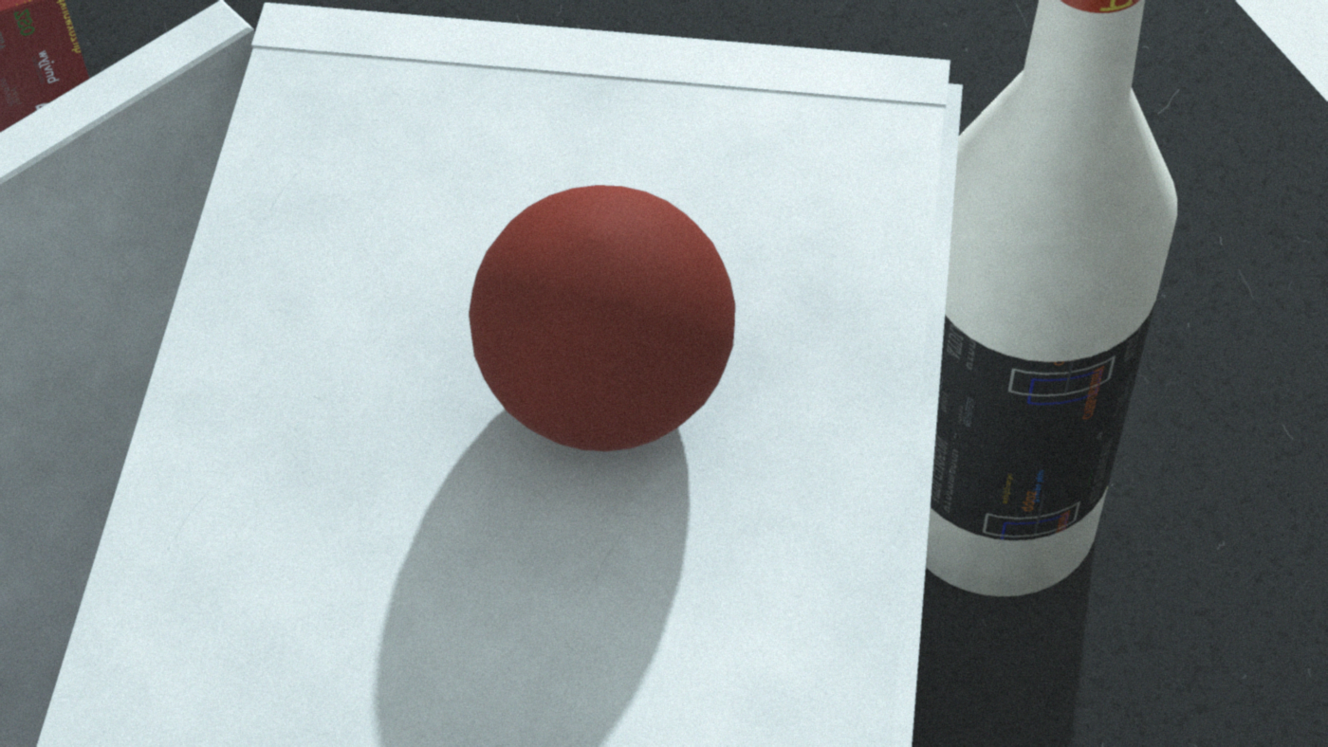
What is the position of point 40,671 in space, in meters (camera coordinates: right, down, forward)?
(-0.187, 0.090, 0.708)

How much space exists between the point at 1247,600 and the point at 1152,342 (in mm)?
119

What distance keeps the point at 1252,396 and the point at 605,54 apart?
0.424 meters

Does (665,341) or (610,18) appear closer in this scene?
(665,341)

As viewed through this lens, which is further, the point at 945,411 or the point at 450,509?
the point at 945,411

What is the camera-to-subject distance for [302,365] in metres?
0.531

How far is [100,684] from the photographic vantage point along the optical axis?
0.486 m

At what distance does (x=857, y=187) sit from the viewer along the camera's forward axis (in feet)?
1.831

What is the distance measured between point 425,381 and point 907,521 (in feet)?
0.368

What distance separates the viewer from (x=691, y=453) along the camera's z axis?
0.516 metres

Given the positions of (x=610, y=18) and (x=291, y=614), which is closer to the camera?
(x=291, y=614)

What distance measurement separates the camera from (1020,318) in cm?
73.2

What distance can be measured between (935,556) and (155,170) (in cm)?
37.1

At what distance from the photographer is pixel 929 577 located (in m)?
0.875

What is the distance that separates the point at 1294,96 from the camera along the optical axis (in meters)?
1.008

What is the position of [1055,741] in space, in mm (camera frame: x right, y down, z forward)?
(139, 131, 836)

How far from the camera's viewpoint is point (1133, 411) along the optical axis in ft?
3.005
